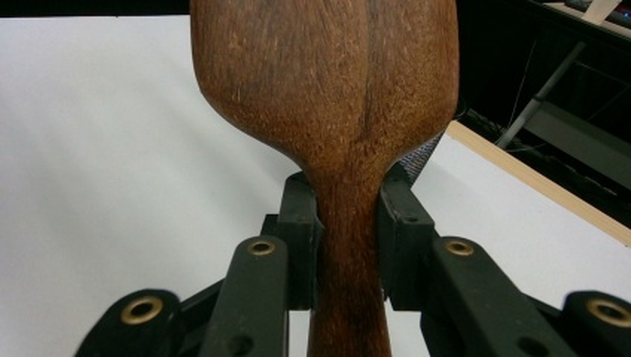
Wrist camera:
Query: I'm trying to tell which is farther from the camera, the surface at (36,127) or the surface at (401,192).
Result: The surface at (36,127)
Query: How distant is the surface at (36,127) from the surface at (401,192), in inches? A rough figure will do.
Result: Approx. 12 inches
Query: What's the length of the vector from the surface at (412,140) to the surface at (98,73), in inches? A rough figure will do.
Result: Approx. 14 inches
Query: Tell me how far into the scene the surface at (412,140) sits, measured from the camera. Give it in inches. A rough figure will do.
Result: Approx. 4 inches
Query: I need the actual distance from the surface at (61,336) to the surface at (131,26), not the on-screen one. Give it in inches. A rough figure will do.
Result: Approx. 15 inches
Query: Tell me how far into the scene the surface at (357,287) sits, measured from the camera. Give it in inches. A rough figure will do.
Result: Approx. 3 inches
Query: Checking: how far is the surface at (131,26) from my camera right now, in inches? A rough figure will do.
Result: Approx. 16 inches
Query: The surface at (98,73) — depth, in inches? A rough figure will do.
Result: Approx. 13 inches
